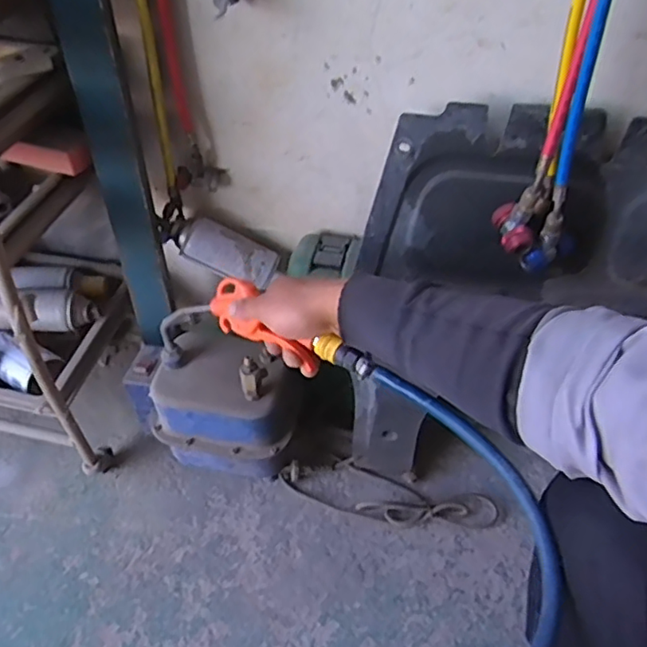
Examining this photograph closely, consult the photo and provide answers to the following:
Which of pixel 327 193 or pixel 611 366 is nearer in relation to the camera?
pixel 611 366

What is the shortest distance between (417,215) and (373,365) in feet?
0.719

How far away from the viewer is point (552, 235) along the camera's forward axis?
596mm

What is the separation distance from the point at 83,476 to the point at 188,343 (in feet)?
0.916

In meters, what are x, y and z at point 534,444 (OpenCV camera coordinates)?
(0.150, 0.086, 0.414)

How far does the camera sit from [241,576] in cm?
76.6

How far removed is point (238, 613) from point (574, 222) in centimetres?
62.0

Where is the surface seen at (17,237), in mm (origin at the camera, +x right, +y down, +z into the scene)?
(-345, -97, 657)

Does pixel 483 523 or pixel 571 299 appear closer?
pixel 571 299

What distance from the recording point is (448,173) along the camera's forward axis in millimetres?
634

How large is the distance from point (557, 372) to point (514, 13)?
0.375 m

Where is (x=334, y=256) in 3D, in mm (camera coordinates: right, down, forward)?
(14, -86, 746)

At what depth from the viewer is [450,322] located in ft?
1.439

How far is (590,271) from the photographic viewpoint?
0.651 meters

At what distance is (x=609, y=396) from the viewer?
0.342 meters

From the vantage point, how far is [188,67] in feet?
2.211

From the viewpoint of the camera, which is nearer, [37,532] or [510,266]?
[510,266]

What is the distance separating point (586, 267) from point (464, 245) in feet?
0.444

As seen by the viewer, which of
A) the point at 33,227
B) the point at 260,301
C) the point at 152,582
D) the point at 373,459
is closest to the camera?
the point at 260,301

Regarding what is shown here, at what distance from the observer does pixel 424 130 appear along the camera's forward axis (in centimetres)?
61.1

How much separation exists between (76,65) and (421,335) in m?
0.465

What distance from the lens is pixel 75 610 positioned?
0.740 m

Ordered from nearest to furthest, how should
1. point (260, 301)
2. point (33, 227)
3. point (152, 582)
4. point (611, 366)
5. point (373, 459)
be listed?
point (611, 366) → point (260, 301) → point (33, 227) → point (152, 582) → point (373, 459)
